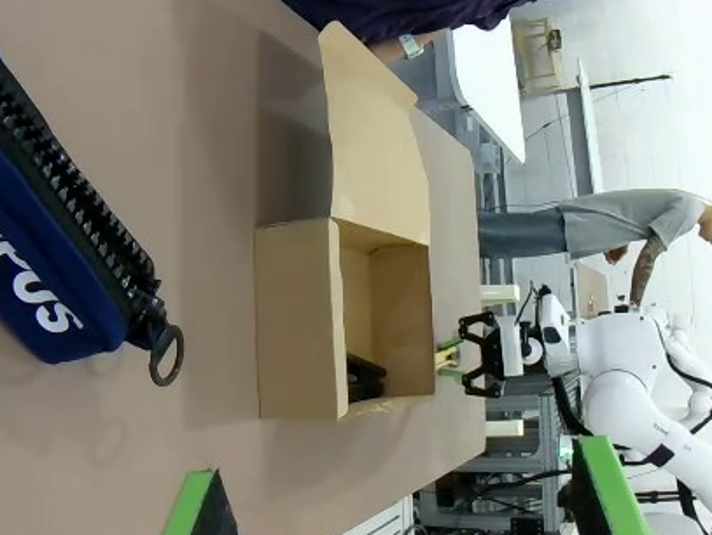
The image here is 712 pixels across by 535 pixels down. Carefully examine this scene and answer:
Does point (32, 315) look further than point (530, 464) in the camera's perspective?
No

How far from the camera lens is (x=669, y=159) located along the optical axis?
3832 mm

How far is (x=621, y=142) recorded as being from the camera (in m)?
3.99

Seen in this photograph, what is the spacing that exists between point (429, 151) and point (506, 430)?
34.78 inches

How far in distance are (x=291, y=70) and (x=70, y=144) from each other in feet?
1.04

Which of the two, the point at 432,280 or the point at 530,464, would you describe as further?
the point at 530,464

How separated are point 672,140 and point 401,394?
3.82 m

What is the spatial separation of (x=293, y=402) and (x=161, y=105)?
0.933ft

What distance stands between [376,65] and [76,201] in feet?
1.50

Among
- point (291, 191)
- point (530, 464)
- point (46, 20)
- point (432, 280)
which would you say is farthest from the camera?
point (530, 464)

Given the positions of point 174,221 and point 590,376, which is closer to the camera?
point 174,221

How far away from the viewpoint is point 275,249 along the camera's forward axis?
0.58 m

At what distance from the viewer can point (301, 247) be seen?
570 millimetres

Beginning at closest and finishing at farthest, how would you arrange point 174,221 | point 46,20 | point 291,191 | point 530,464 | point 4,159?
point 4,159, point 46,20, point 174,221, point 291,191, point 530,464

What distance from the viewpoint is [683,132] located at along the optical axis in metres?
3.79

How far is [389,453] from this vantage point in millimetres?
806

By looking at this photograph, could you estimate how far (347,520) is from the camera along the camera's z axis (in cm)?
69.7

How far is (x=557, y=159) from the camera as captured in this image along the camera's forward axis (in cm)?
403.7

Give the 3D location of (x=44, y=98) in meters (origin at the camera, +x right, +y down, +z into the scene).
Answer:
(-0.214, -0.116, 0.389)

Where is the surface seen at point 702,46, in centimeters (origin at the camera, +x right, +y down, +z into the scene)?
(234.9, -154.2, 371.1)

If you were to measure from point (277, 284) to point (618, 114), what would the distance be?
403.5 centimetres

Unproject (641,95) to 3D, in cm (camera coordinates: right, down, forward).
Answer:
(193.4, -119.4, 392.5)

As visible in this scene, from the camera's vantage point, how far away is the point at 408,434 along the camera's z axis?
2.855ft
